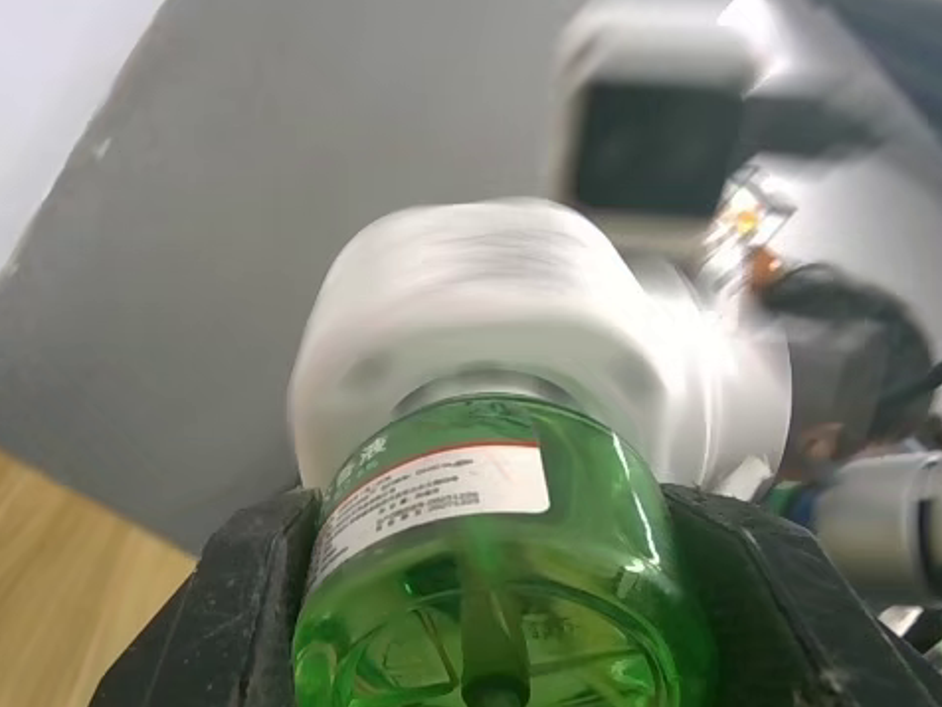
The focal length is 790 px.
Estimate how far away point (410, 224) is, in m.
0.12
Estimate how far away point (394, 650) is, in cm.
7.6
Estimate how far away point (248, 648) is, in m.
0.07
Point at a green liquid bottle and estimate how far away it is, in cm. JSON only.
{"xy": [507, 662], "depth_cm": 7.5}
